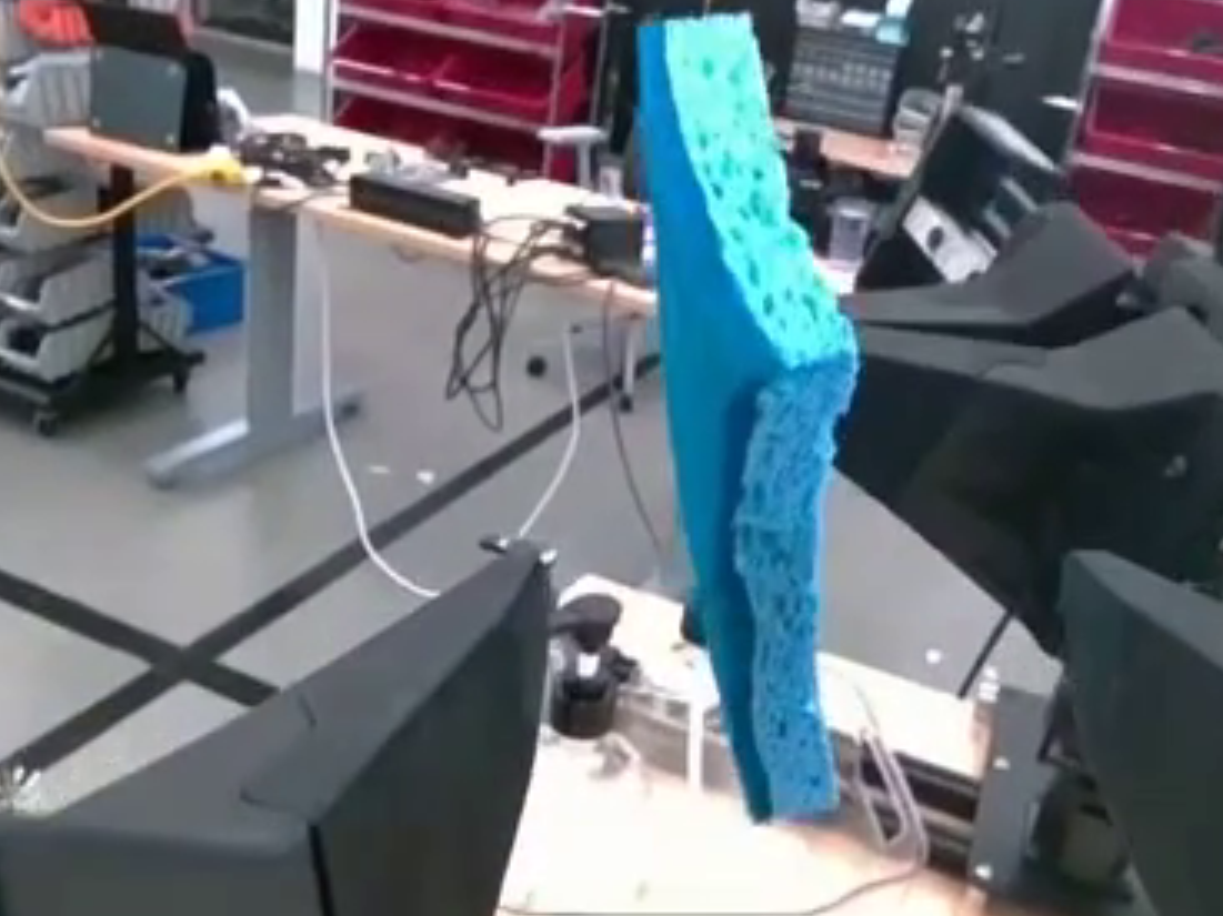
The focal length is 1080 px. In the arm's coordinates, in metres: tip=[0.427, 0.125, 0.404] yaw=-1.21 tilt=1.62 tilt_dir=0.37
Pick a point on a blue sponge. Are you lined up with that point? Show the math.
Blue sponge: pixel (754, 328)
Spot straight below the gripper: (814, 611)
Gap right in the image: about -0.012 m
Gap up in the image: about 0.000 m
Image right, in the arm's axes = (cos(yaw), sin(yaw)) = (cos(-1.21), sin(-1.21)) = (0.353, -0.936)
Image up, in the arm's axes = (-sin(yaw), cos(yaw)) = (0.936, 0.353)
Move = gap right * image right + gap up * image up = -0.012 * (0.353, -0.936) + 0.000 * (0.936, 0.353) = (-0.004, 0.011) m
Target = tip + move = (0.427, 0.125) + (-0.004, 0.011) = (0.423, 0.136) m
Distance to move = sqrt((-0.004)^2 + 0.011^2) = 0.012 m
Lined up (within 0.02 m)? 0.012 < 0.02, so yes
